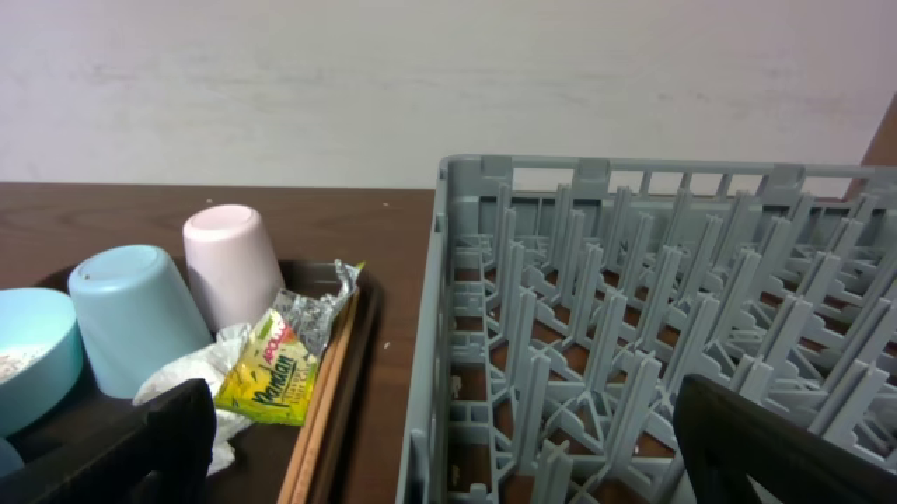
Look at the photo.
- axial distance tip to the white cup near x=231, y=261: 23 centimetres.
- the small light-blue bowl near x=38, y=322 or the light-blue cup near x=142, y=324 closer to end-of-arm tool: The light-blue cup.
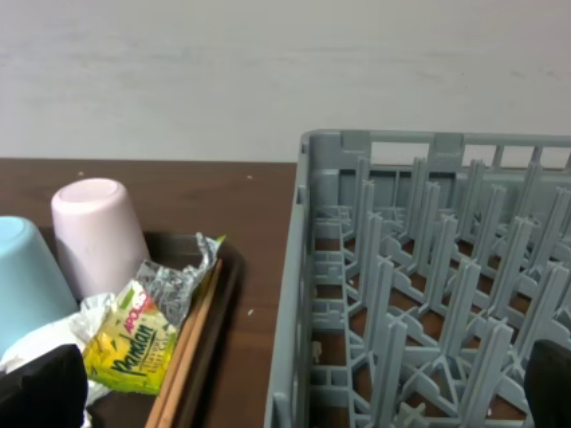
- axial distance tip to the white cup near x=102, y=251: 22 centimetres.
